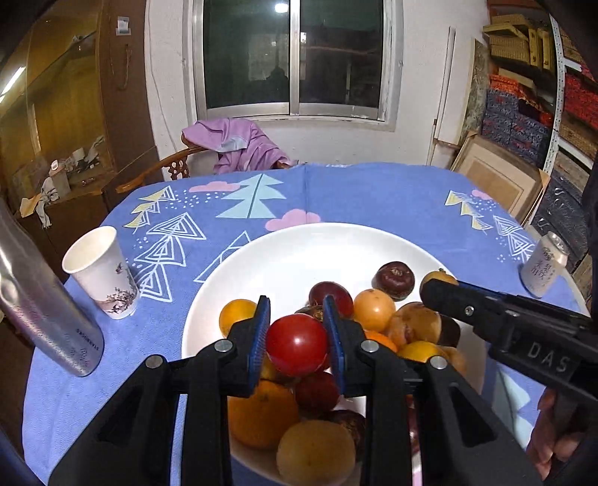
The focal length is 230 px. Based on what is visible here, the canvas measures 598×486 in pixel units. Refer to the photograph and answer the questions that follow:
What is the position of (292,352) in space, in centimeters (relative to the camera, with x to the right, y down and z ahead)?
(-0.1, 4.6, 9.2)

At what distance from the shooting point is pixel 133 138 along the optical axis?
824mm

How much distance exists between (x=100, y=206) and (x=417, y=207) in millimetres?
1014

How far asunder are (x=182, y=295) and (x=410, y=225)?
328mm

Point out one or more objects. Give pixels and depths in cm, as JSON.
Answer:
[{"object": "red tomato", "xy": [296, 343], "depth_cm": 9.3}, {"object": "white plate", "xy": [299, 243], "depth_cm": 25.1}, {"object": "blue tablecloth", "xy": [374, 193], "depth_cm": 38.8}]

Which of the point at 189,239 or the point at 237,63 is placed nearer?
the point at 189,239

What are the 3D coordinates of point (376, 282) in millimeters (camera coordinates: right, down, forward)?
(81, 37, 219)

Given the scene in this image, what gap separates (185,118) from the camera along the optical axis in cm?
100.4

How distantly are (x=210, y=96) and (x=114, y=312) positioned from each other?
4.382 ft

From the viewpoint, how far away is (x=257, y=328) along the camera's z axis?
0.308ft

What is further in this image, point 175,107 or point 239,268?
point 175,107

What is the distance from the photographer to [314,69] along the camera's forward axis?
100.8 cm

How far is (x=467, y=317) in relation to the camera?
3.40 inches

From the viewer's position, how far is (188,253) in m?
0.272

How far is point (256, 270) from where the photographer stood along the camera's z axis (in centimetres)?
22.8

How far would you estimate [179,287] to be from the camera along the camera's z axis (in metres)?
0.232

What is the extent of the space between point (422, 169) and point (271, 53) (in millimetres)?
1084

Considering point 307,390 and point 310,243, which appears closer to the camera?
point 307,390
